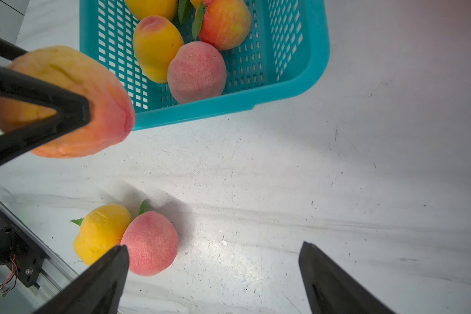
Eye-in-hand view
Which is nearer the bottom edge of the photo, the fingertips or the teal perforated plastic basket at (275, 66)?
the fingertips

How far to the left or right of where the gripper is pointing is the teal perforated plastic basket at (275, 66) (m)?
right: 0.083

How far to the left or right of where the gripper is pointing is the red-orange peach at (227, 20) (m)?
right: 0.014

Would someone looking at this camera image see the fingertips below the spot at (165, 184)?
yes

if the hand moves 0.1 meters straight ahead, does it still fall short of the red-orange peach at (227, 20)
yes

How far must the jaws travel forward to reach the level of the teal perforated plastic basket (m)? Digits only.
0.210

